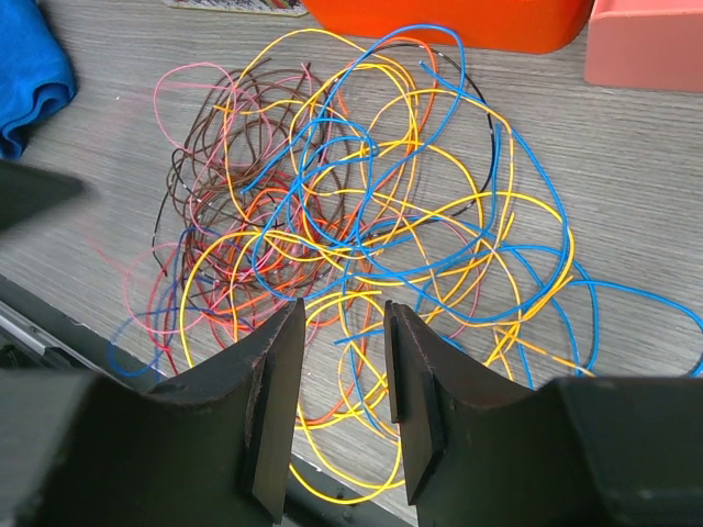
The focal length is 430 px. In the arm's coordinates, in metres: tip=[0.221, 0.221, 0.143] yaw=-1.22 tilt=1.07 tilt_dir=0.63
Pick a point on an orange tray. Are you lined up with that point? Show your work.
Orange tray: at (531, 26)
Where the gripper would land if lowered straight down: (440, 317)
Error right in the image ≈ 0.060 m
Error up in the image ≈ 0.153 m
Image right, in the arm's axes = (cos(yaw), sin(yaw)) = (cos(-1.22), sin(-1.22)) = (0.344, -0.939)
Image up, in the arm's axes = (-sin(yaw), cos(yaw)) = (0.939, 0.344)
Move = error right · image right + error up · image up = 0.060 · (0.344, -0.939) + 0.153 · (0.939, 0.344) = (0.164, -0.004) m
Goal = tip + move = (0.221, 0.221) + (0.164, -0.004) = (0.385, 0.217) m
Length of the move = √(0.164² + (-0.004)²) = 0.164 m
Lined up (within 0.02 m)? 0.164 ≥ 0.02, so no
